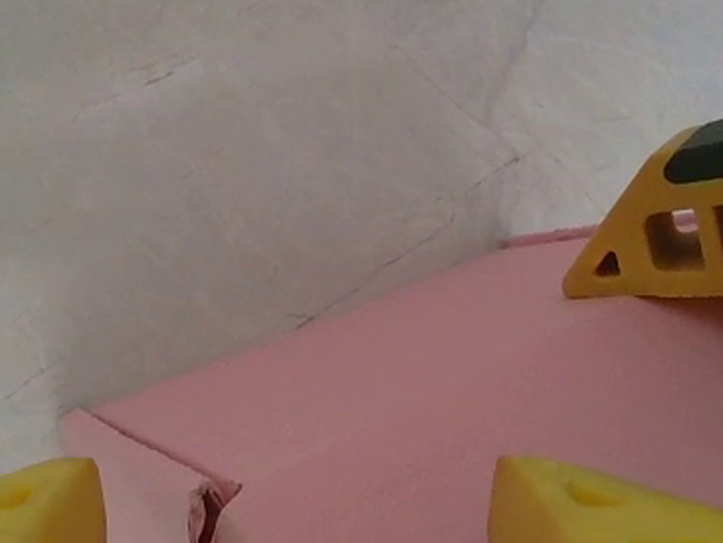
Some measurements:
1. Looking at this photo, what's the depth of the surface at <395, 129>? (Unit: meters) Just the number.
0.246
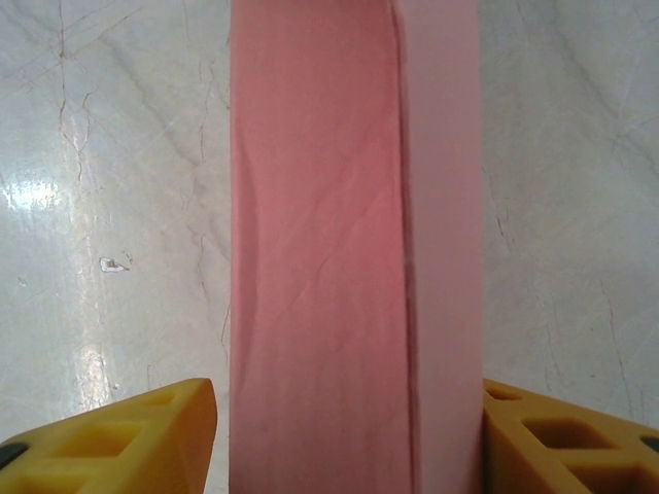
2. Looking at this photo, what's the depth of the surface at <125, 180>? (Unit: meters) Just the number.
0.166
